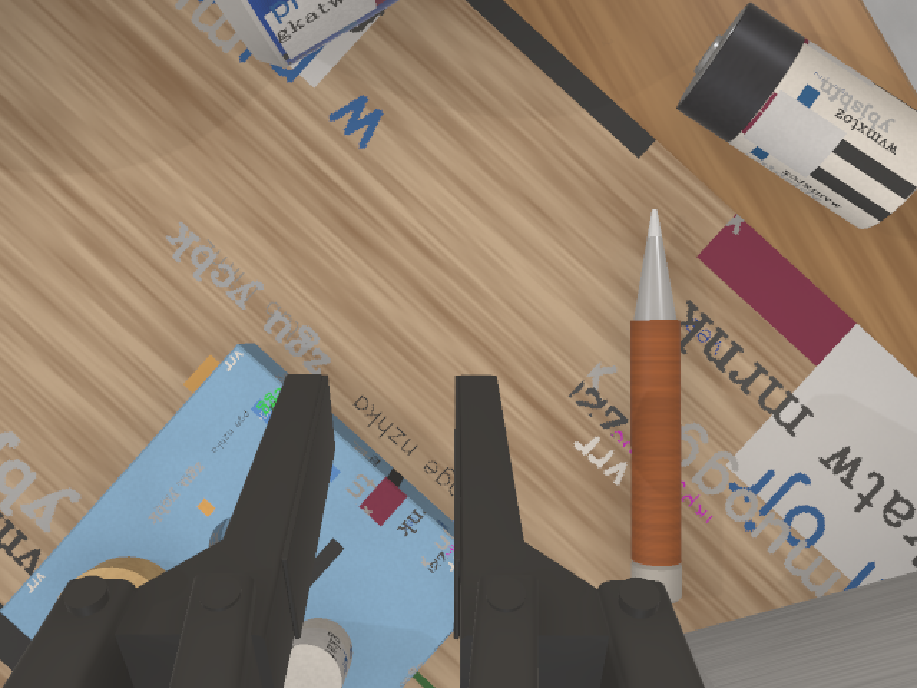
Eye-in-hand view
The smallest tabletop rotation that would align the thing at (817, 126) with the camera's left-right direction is 33°.
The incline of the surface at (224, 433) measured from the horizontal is 0°.
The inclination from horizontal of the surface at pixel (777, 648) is 90°.
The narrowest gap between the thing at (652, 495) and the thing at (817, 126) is 2.1 centimeters.
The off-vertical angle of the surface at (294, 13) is 12°.
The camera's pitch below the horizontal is 89°.
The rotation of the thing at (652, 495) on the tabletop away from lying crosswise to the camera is 90°.
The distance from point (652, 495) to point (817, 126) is 8.5 centimeters.
